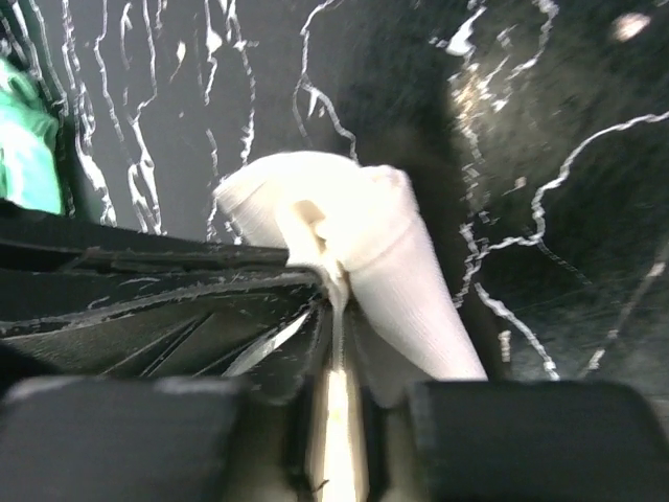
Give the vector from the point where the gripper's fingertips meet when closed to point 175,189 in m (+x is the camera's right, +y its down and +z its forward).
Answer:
(-0.080, -0.052, 0.055)

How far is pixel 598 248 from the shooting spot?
10.4 centimetres

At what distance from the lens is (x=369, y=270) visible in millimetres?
116

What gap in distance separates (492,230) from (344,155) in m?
0.055

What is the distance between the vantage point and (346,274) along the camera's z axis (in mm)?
120

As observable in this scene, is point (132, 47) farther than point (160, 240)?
Yes

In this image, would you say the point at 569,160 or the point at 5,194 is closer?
the point at 569,160

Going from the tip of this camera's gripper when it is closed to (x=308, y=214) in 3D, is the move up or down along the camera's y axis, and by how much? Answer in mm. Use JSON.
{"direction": "up", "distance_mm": 32}

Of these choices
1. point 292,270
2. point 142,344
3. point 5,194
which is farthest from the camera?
point 5,194

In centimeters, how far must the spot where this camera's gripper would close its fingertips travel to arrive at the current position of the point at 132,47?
15.1

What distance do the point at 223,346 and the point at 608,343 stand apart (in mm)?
106

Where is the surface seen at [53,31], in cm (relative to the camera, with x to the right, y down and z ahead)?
(-15.4, -12.1, 21.9)

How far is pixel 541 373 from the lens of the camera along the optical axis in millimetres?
125

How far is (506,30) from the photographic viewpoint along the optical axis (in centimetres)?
9.9

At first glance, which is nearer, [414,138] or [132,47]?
[414,138]

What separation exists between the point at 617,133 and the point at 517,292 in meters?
0.049

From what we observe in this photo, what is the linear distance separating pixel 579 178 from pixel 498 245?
2.8 centimetres

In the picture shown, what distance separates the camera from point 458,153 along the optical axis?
117mm

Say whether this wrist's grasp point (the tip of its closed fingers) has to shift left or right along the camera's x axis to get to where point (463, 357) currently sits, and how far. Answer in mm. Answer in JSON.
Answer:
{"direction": "right", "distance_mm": 40}

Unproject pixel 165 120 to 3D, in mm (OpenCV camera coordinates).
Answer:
(-81, -63, 189)

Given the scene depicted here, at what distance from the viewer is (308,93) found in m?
0.139

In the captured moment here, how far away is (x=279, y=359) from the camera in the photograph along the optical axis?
3.49 inches

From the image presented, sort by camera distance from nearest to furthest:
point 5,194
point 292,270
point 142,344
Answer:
point 142,344 < point 292,270 < point 5,194

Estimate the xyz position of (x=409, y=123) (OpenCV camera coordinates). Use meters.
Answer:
(0.021, -0.039, 0.122)

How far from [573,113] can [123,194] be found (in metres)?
0.227

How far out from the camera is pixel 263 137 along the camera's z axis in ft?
0.517

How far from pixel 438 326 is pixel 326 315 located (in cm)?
3.3
